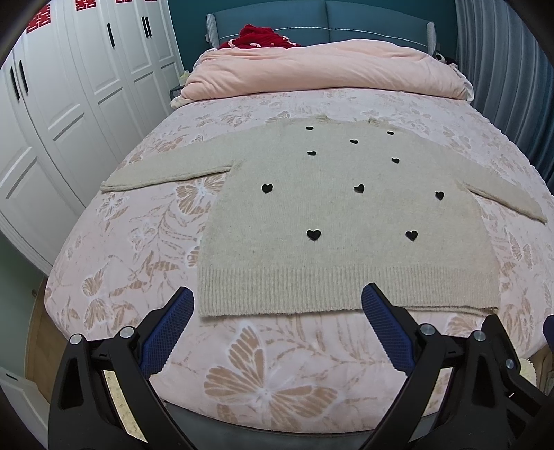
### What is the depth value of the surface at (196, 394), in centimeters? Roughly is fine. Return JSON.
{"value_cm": 18}

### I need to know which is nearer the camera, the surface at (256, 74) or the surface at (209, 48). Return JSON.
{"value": "surface at (256, 74)"}

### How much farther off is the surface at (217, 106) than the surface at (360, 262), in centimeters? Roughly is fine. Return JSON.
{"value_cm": 50}

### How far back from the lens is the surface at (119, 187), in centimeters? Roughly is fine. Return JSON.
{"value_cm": 45}

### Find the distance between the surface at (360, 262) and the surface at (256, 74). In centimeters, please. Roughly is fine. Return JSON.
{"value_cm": 90}

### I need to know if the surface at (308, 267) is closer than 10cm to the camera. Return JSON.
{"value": false}

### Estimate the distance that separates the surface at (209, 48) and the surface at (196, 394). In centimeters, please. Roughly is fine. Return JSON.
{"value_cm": 228}

